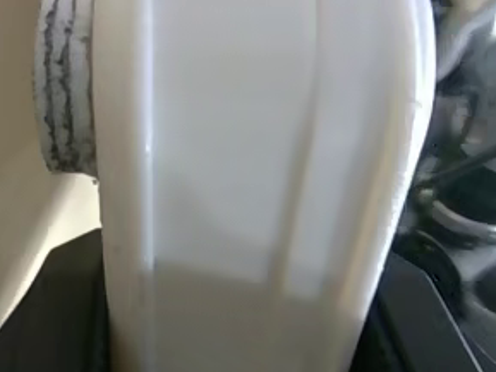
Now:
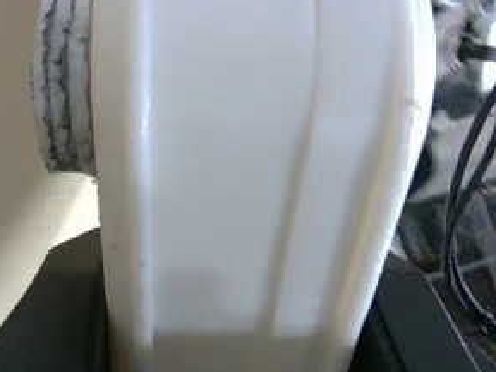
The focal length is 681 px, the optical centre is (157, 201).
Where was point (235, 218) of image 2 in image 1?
moved
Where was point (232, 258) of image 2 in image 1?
moved
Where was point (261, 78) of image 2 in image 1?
moved
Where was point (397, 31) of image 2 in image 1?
on the gripper
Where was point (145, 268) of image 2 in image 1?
moved
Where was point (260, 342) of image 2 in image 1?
moved
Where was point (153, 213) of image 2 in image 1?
moved
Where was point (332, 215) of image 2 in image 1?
moved
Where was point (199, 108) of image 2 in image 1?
moved
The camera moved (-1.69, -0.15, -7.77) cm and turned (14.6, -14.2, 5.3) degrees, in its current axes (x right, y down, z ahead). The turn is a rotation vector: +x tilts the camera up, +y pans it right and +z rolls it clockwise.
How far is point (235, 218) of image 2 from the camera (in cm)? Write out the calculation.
Same point in image 1: it moved, so can't triangulate
Depth by eye ≈ 6.0 cm
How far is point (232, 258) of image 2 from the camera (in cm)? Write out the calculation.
Same point in image 1: it moved, so can't triangulate
Depth by eye ≈ 6.1 cm
